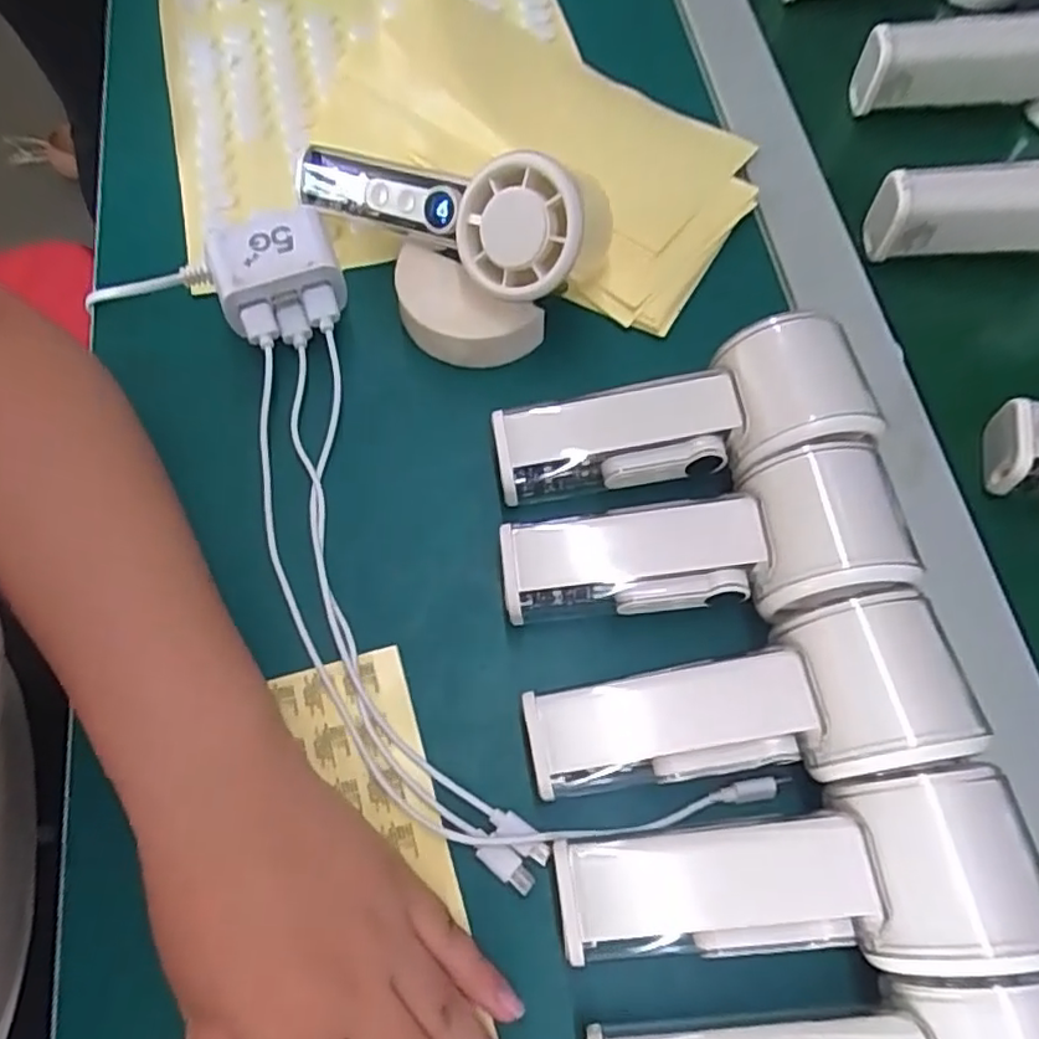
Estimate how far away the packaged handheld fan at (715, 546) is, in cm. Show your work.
Edge pixels: (505, 604), (901, 510)
Physical span: about 15.9 cm
Apparent span = sqrt((901 - 505)^2 + (604 - 510)^2) = 407 px
Focal length: about 720 px
Distance from the camera = focal length * physical span / apparent span = 720 * 15.9 / 407 = 28.1 cm
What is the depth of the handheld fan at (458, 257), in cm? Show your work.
Edge pixels: (301, 203), (585, 203)
Physical span: about 13.1 cm
Apparent span = 585 - 301 = 284 px
Distance from the camera = focal length * physical span / apparent span = 720 * 13.1 / 284 = 33.2 cm
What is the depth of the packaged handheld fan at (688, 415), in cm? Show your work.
Edge pixels: (499, 475), (860, 367)
Physical span: about 15.8 cm
Apparent span = sqrt((860 - 499)^2 + (475 - 367)^2) = 377 px
Distance from the camera = focal length * physical span / apparent span = 720 * 15.8 / 377 = 30.2 cm
